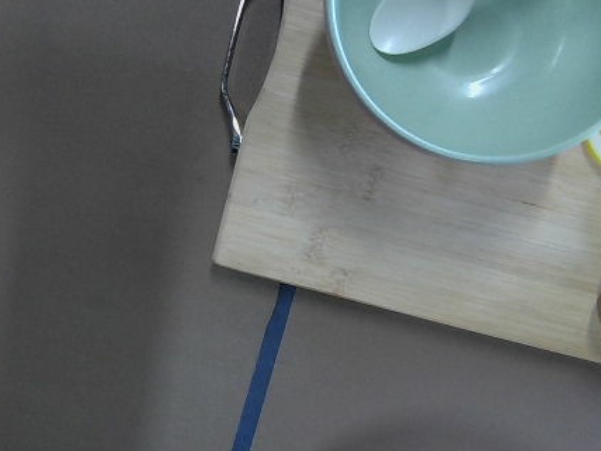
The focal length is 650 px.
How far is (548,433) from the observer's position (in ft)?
1.200

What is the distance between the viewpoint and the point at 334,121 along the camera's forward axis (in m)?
0.334

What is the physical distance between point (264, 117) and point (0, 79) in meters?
0.142

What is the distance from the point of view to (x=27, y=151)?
339 millimetres

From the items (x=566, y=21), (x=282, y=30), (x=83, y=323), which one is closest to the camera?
(x=566, y=21)

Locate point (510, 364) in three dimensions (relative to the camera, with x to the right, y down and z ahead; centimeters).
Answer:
(11.4, 7.5, 36.1)

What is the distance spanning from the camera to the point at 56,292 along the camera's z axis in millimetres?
347

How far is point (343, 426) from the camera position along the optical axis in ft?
1.184

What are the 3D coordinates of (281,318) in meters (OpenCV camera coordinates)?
(-0.010, 0.050, 0.354)

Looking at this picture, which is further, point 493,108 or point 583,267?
point 583,267

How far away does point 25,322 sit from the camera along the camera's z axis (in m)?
0.348

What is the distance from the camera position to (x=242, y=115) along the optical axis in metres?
0.342

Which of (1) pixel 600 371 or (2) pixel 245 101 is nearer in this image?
(2) pixel 245 101

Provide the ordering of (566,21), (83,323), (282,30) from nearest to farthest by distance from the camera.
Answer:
(566,21)
(282,30)
(83,323)

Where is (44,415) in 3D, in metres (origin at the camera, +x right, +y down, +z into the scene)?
(-0.140, 0.103, 0.354)

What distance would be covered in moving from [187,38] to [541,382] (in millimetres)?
266

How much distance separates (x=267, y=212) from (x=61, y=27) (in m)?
0.146

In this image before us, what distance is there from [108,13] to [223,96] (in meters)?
0.075

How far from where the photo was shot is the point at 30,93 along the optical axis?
0.336 meters

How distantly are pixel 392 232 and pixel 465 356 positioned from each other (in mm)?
81

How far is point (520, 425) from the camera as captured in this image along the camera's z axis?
1.197 feet

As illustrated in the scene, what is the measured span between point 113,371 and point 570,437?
0.253 meters
